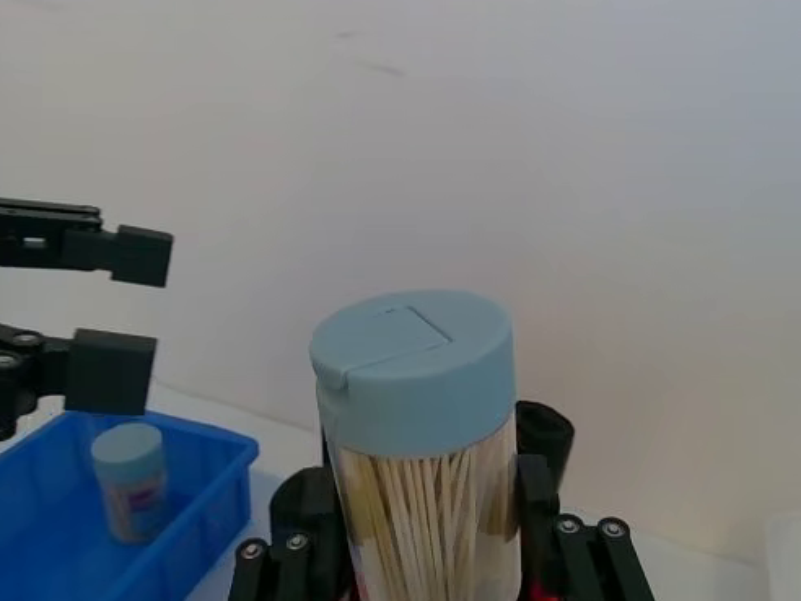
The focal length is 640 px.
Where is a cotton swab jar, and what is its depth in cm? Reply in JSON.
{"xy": [414, 367], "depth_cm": 12.7}
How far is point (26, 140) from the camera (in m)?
0.653
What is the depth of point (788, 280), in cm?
41.5
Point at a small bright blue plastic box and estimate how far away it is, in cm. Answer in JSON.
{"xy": [17, 582], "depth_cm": 45.7}
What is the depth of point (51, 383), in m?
0.146
